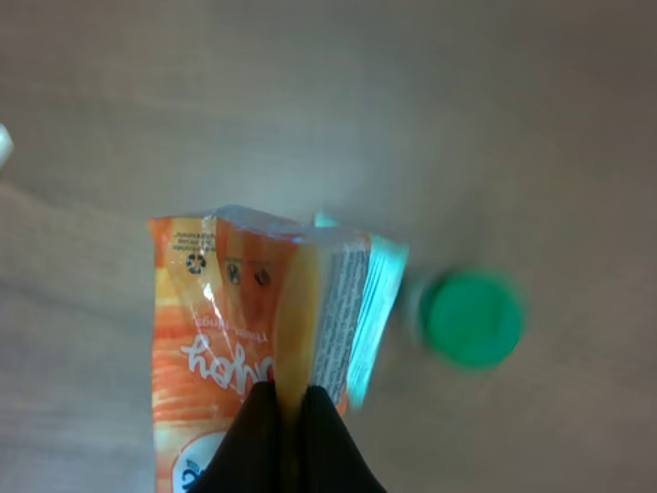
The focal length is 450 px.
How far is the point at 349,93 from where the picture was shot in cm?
36.1

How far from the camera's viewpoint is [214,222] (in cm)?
10.2

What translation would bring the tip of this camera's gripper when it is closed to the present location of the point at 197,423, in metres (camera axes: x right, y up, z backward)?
(-0.024, -0.007, -0.008)

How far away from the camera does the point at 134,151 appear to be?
342mm

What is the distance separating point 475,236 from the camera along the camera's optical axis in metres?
0.376

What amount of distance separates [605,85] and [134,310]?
1.413 feet

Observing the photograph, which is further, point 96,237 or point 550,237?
point 550,237

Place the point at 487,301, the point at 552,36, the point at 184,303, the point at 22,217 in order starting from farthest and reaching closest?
the point at 552,36
the point at 22,217
the point at 487,301
the point at 184,303

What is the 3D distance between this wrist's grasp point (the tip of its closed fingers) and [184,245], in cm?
4.5

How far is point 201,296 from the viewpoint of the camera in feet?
0.333

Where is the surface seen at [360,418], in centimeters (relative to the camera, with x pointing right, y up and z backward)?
(2.6, -14.2, -36.9)

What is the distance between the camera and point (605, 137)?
386 mm

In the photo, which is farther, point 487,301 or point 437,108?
point 437,108

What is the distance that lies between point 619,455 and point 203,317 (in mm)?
435

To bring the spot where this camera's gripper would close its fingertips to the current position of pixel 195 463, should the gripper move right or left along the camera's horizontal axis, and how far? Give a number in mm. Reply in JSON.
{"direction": "left", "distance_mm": 24}

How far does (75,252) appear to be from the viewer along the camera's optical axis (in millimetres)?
339

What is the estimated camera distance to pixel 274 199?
35.6 cm

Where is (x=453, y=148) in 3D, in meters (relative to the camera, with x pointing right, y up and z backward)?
(0.102, 0.080, -0.372)

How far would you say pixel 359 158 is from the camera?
1.192 feet

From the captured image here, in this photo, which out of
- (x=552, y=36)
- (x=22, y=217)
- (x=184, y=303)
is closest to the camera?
(x=184, y=303)

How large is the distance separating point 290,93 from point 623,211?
0.295 meters

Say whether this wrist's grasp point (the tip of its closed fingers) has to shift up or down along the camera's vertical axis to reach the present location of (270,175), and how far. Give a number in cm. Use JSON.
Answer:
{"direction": "up", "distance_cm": 9.1}

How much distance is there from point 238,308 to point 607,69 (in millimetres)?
415

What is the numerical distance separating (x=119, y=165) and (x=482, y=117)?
297mm

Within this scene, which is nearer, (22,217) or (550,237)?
(22,217)

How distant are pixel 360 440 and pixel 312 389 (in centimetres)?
31.3

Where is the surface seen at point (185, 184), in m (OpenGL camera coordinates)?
(-0.115, 0.050, -0.348)
